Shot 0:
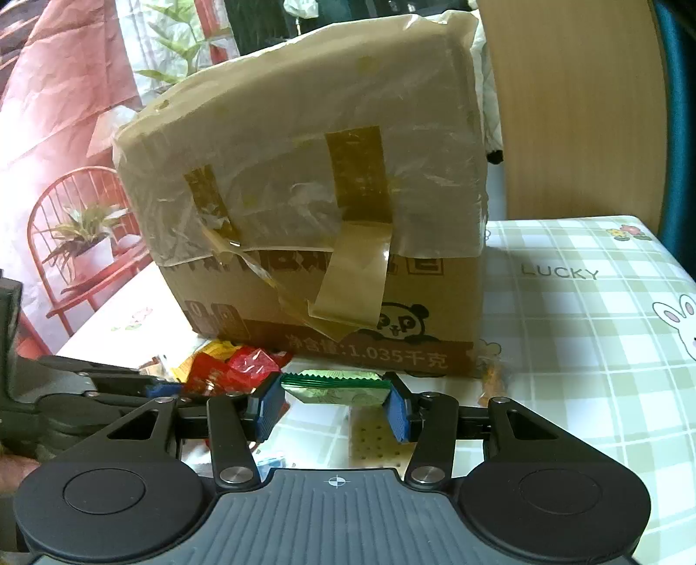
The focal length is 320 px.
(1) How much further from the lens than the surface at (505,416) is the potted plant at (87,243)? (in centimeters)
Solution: 71.5 cm
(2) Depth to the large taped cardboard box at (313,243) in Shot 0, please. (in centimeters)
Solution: 19.6 cm
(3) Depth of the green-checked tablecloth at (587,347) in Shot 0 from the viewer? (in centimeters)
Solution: 20.2 cm
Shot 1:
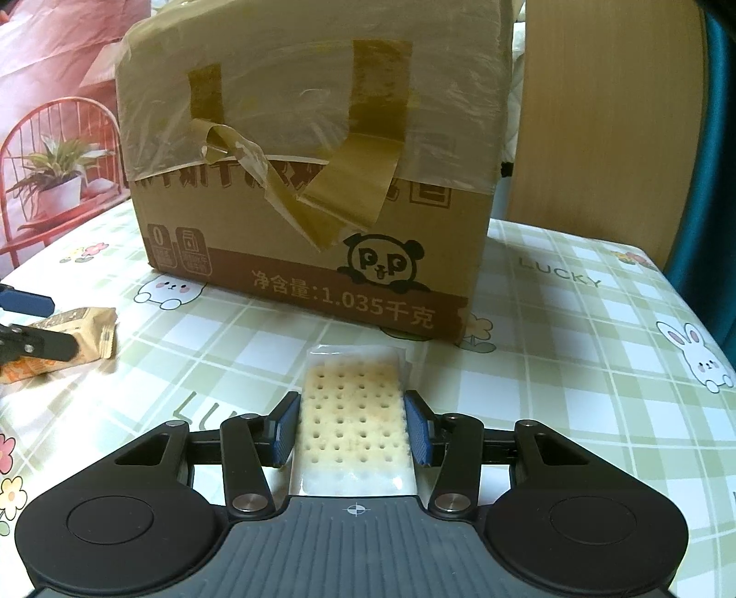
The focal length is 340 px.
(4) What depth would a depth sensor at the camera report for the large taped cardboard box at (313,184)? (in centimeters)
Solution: 12.3 cm
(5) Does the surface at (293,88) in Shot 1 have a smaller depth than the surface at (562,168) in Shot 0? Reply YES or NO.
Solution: YES
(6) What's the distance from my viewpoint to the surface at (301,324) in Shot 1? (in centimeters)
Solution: 22.8 cm
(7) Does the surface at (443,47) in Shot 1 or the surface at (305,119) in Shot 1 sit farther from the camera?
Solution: the surface at (305,119) in Shot 1
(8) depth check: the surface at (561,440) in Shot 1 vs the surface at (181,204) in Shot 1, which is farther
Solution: the surface at (181,204) in Shot 1
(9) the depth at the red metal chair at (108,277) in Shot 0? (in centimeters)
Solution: 87.8 cm
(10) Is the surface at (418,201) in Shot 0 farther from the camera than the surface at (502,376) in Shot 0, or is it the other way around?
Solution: the surface at (502,376) in Shot 0
